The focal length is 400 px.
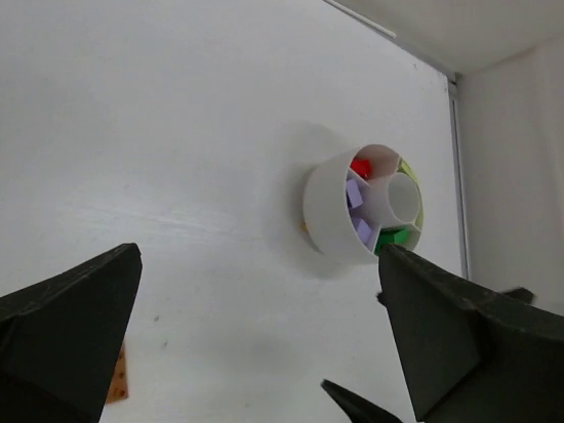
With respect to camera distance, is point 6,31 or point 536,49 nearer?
point 6,31

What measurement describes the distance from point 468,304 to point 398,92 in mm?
702

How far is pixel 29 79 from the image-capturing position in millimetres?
362

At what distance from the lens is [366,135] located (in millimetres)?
648

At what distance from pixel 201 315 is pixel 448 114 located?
0.662 meters

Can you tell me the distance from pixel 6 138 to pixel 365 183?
1.213ft

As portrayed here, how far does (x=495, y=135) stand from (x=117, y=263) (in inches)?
34.31

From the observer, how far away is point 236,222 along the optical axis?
1.551ft

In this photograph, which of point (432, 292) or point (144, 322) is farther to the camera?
point (144, 322)

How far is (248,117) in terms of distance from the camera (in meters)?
0.509

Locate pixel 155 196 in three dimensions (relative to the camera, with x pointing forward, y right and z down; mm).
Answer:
(418, -133, -16)

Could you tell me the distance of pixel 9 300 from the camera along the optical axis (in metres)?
0.093

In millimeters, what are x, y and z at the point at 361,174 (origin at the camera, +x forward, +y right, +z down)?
(504, 99, -46)

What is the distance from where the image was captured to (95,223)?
0.378m

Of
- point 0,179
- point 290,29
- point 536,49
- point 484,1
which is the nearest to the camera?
point 0,179

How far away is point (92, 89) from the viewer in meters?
0.396

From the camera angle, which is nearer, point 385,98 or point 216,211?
point 216,211

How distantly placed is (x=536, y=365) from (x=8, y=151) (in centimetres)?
40.3

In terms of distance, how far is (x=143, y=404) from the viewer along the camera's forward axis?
377 mm

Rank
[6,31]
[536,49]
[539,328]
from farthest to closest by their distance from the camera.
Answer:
[536,49] → [6,31] → [539,328]

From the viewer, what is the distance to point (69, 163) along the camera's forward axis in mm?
372

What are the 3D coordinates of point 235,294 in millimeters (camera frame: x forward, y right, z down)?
(456, -53, 94)
